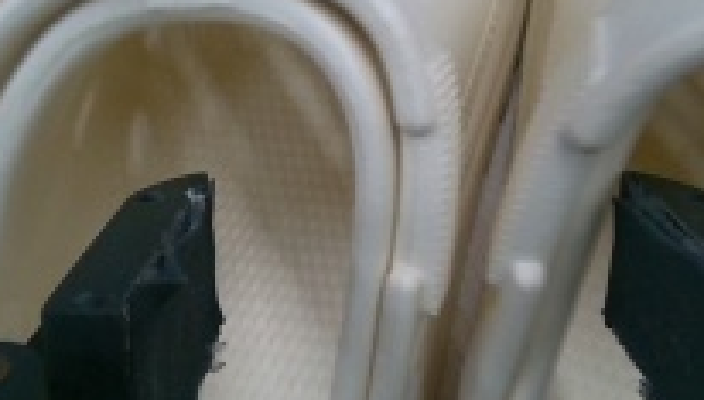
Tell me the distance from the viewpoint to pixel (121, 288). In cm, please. ~7.4 cm
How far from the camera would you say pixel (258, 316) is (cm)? ~19.2 cm
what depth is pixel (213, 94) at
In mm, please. ~192 mm
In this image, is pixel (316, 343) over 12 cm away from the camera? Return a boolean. True
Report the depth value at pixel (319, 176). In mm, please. ~190 mm
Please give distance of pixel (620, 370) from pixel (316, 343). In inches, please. ~2.8 in
